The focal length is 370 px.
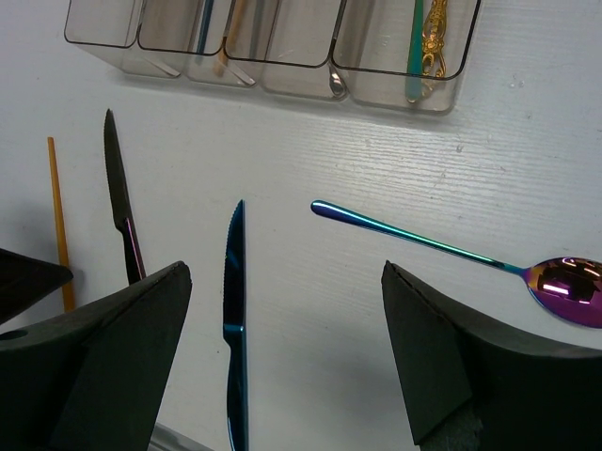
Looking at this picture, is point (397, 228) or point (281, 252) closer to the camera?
point (397, 228)

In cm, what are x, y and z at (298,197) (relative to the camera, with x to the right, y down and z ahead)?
(-0.2, -2.7, 29.5)

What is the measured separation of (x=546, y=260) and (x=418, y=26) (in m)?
0.181

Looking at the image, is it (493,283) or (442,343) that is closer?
(442,343)

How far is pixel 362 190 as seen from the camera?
0.279 m

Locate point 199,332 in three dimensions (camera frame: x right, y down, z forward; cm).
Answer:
(-8.9, 8.8, 32.1)

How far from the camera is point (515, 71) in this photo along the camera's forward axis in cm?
24.8

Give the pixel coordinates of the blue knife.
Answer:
(233, 320)

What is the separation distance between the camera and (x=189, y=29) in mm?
333

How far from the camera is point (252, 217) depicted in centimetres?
30.8

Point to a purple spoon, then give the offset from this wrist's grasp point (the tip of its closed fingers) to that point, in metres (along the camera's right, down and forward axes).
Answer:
[442,248], offset (0.106, -0.004, 0.110)

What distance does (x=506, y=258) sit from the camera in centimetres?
24.6

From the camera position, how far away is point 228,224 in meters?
0.315

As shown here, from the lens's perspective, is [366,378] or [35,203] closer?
[366,378]

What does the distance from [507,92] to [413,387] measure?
0.226 m

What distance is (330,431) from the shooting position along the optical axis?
281 mm

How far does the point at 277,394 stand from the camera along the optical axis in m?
0.296

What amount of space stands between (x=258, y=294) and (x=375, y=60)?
0.674 feet

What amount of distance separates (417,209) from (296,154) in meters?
0.104
